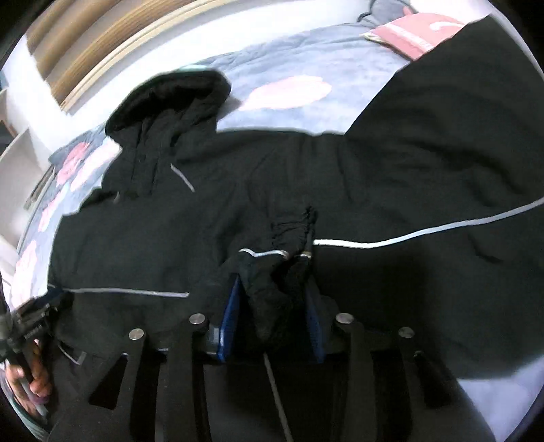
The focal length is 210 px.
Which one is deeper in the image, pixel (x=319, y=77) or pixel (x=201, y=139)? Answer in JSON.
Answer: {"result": "pixel (x=319, y=77)"}
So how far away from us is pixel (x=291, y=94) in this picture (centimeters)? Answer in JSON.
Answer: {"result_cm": 29.7}
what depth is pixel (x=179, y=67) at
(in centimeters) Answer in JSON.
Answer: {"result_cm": 55.7}
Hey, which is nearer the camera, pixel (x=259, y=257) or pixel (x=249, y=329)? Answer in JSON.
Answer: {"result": "pixel (x=249, y=329)"}
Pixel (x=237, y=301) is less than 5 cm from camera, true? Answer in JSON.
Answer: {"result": false}
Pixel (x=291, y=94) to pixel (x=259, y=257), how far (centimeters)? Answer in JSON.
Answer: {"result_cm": 29.2}
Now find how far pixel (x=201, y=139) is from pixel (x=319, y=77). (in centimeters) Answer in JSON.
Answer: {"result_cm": 25.7}
